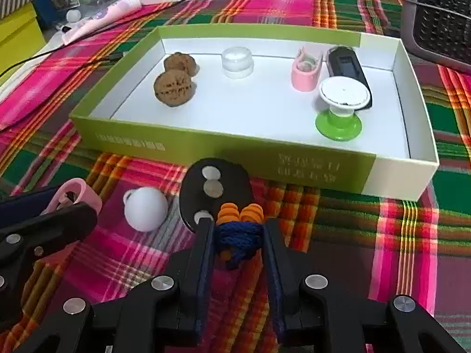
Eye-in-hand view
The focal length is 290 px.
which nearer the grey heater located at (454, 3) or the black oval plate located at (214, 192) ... black oval plate
